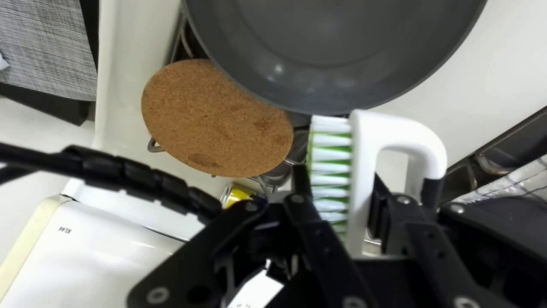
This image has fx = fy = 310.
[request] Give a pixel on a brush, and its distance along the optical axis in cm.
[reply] (361, 170), 14cm
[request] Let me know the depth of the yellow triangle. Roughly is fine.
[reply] There isn't a yellow triangle in this view.
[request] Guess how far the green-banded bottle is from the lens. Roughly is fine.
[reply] I don't see any green-banded bottle in this image.
